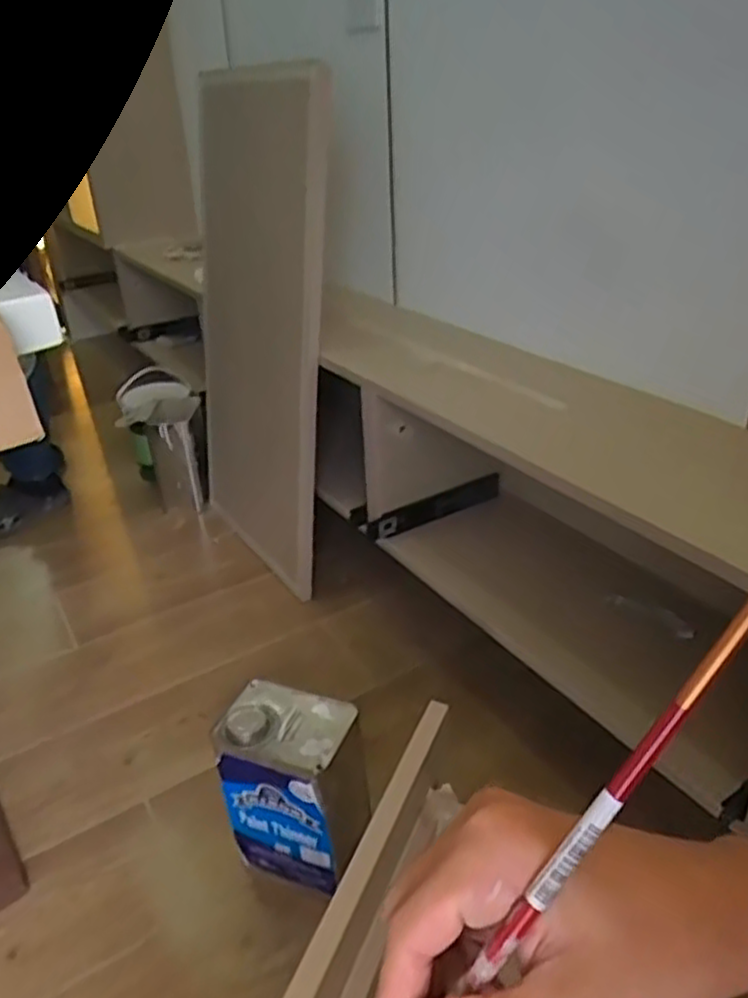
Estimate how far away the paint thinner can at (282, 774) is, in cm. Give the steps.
Opposite edges: (279, 684), (306, 887)
Actual span ≈ 25.6 cm
Apparent span = √((306 - 279)² + (887 - 684)²) = 205 px
Focal length ≈ 730 px
Distance = focal length · actual span / apparent span = 730 · 25.6 / 205 = 91.2 cm
